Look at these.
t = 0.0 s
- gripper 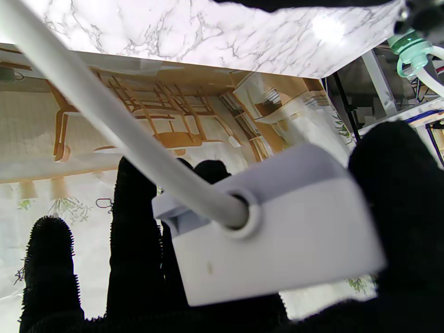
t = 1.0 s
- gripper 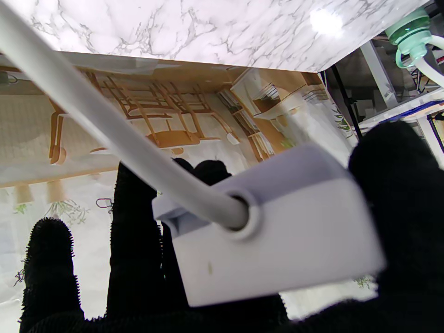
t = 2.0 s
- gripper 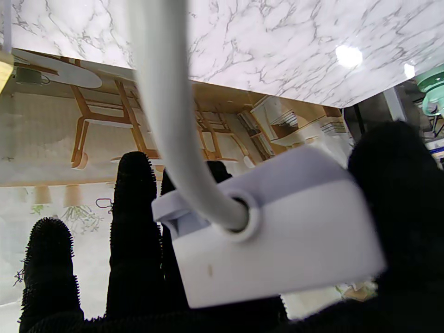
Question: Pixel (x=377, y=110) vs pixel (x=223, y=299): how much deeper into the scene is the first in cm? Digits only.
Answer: 232.2

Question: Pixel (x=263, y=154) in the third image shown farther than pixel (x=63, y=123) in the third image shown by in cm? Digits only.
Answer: 41.7

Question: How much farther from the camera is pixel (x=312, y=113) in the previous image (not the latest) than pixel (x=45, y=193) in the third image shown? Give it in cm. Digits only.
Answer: 78.1

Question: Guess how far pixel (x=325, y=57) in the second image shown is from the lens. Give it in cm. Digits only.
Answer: 75.4

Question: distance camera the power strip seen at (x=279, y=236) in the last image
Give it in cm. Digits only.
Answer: 6.1

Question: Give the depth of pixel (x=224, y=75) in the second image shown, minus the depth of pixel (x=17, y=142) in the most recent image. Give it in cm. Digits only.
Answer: 59.0

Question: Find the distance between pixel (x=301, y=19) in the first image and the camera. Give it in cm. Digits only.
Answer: 51.9

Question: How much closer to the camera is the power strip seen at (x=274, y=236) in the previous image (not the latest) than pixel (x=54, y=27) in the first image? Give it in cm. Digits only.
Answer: 28.5

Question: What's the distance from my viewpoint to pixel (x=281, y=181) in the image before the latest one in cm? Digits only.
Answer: 6.2

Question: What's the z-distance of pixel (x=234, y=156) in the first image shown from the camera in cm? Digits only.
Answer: 86.0

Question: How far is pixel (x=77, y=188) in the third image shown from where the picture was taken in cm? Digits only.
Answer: 52.0

